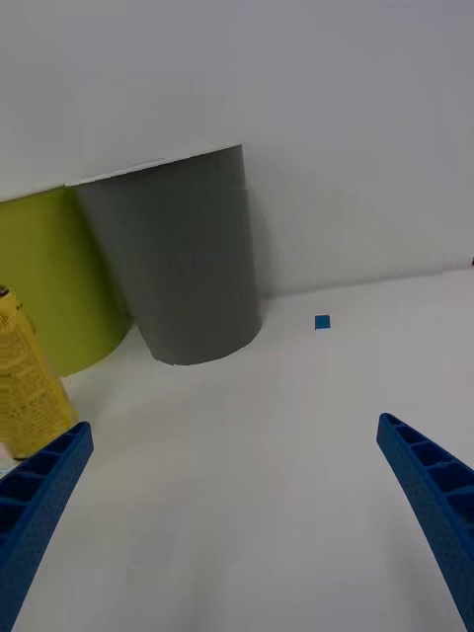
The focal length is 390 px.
What's the distance to the light green bin located at (54, 281) from the camera position? Round it.

46 cm

What's the distance to the spot at pixel (252, 577) from the camera position? Round it.

23 cm

What's the distance to the gray bin located at (182, 258) from the camera position? Round it.

40 cm

What's the distance to the yellow bottle located at (28, 385) from the camera position? Round it.

31 cm

What's the distance to the spot at pixel (68, 419) from the camera position? Round it.

35 cm

What's the distance to the spot at pixel (131, 271) from the camera position? Round it.

42 cm

